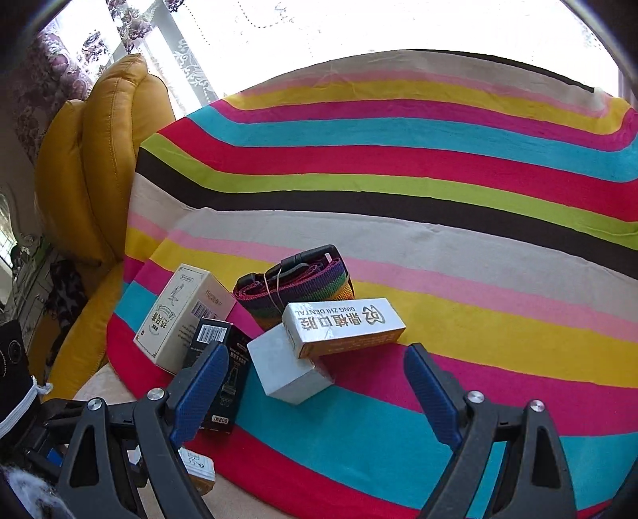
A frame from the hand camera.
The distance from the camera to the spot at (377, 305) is 16.7 centimetres.
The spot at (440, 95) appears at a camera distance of 28.0 centimetres.
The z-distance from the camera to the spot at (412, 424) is 12.8 centimetres.
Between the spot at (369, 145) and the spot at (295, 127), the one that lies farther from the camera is the spot at (295, 127).
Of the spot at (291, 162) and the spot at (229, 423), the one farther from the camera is the spot at (291, 162).
